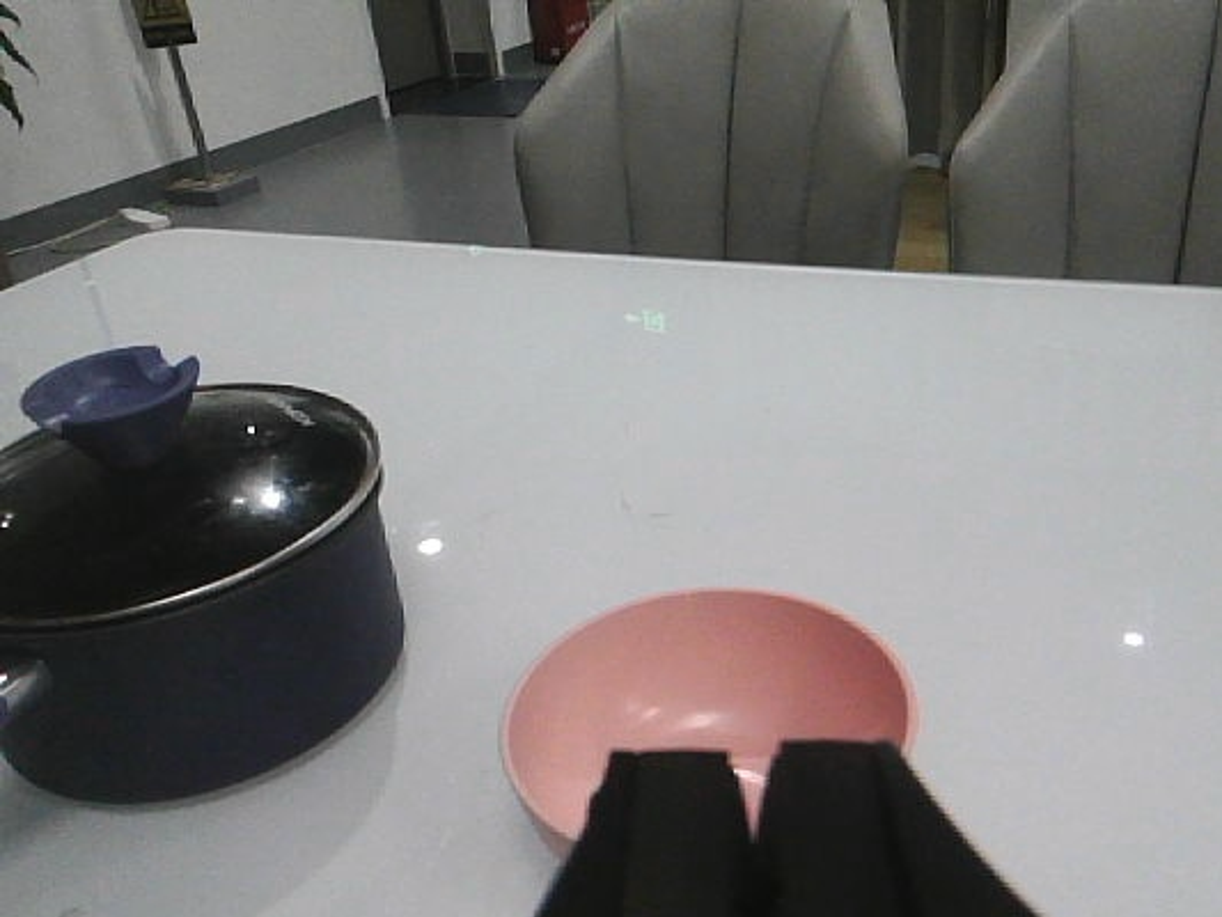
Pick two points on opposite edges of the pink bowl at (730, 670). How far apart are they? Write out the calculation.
Physical span ~ 13.5 cm
Edges: (503, 739), (904, 676)
Apparent span = sqrt((904 - 503)**2 + (739 - 676)**2) = 406 px
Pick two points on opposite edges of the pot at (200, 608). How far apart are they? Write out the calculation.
Physical span ~ 16.9 cm
Edges: (201, 388), (201, 792)
Apparent span = 792 - 388 = 404 px
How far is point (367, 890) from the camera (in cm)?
38.4
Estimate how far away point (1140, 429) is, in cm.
64.9
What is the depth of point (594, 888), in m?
0.09
